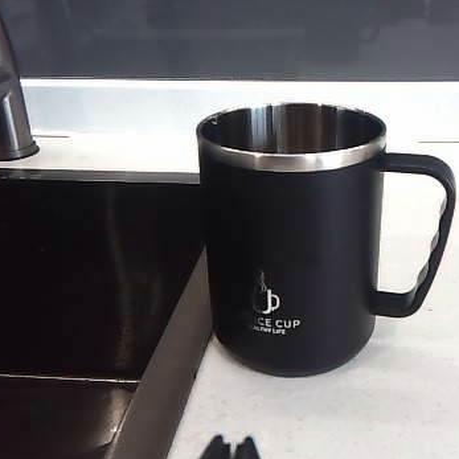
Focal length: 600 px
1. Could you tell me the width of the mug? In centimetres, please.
Roughly 11cm
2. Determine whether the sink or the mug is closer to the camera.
The mug
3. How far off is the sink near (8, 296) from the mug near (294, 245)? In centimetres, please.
Roughly 40cm
